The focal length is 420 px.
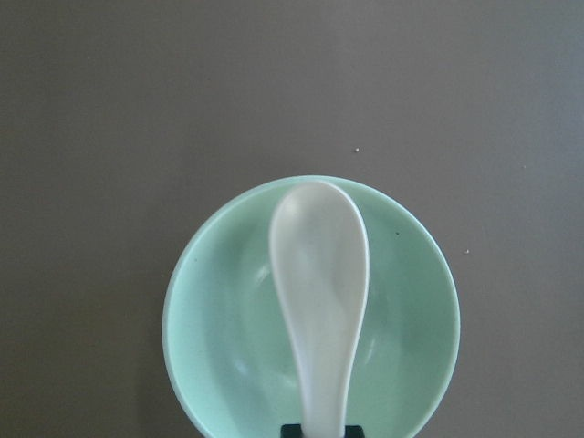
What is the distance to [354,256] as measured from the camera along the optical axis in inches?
7.61

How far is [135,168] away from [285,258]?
0.11m

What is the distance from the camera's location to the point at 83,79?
0.24 metres

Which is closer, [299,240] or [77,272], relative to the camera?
[299,240]

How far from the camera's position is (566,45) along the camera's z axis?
0.941 ft

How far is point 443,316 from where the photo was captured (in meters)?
0.21

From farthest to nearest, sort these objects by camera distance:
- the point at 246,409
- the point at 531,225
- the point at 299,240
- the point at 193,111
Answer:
the point at 531,225 > the point at 193,111 > the point at 246,409 > the point at 299,240

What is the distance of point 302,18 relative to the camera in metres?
0.26

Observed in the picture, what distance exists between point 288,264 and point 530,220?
175mm

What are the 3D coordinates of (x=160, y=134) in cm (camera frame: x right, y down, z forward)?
(-7.6, -5.0, 24.3)

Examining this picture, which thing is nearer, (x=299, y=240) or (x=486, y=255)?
(x=299, y=240)

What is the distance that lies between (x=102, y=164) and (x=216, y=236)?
0.09 m

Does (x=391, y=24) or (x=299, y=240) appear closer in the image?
(x=299, y=240)

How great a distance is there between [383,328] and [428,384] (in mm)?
38

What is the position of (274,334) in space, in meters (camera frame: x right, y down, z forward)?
(-0.010, 0.062, 0.234)

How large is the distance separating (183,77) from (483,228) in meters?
0.20

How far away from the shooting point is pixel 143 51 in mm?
247

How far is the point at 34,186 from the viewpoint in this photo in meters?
0.23

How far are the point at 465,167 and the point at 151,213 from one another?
19.3cm

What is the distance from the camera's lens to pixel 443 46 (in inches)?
10.76

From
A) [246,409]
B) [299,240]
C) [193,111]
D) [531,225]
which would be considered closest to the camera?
[299,240]

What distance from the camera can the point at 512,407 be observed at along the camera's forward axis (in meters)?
0.26

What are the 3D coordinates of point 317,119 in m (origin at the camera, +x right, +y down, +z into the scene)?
(0.015, -0.062, 0.257)
